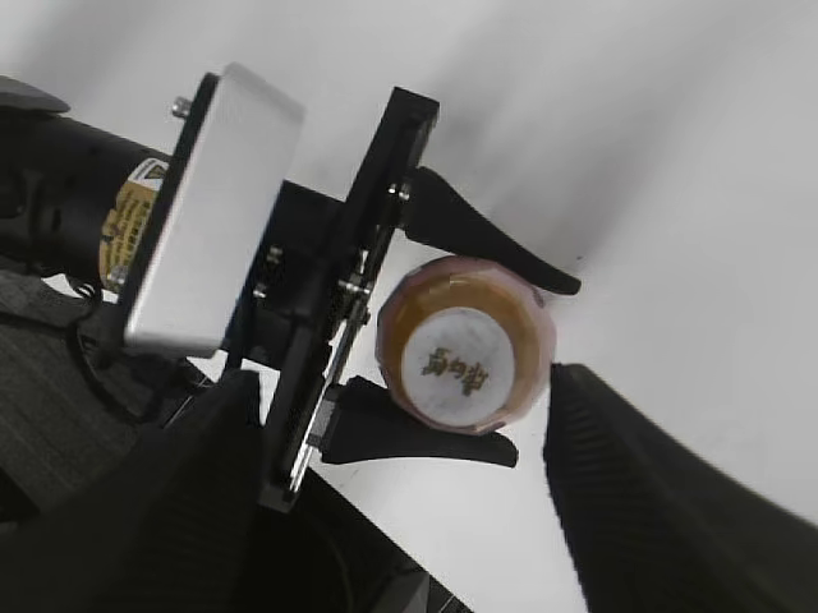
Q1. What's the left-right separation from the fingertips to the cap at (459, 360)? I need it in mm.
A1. right 14 millimetres

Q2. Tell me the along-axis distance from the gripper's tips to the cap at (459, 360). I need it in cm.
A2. ~3.7 centimetres

